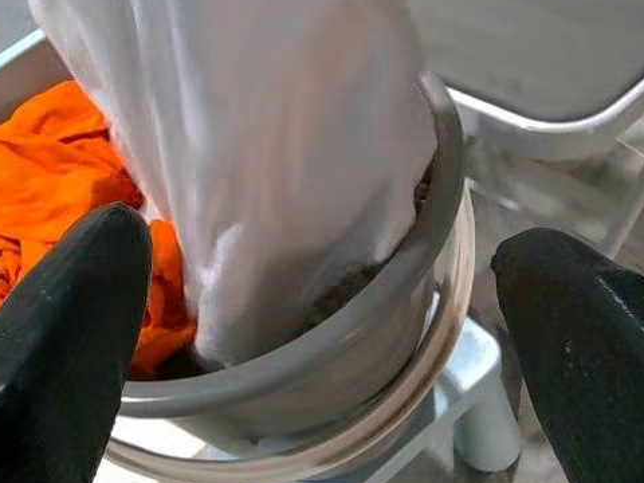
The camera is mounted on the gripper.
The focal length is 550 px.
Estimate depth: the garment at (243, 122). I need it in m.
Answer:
By my estimate, the garment at (243, 122) is 0.214 m from the camera.
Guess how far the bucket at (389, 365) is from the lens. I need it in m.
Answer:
The bucket at (389, 365) appears at a camera distance of 0.352 m.
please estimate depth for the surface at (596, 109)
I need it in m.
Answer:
The camera is separated from the surface at (596, 109) by 0.532 m.
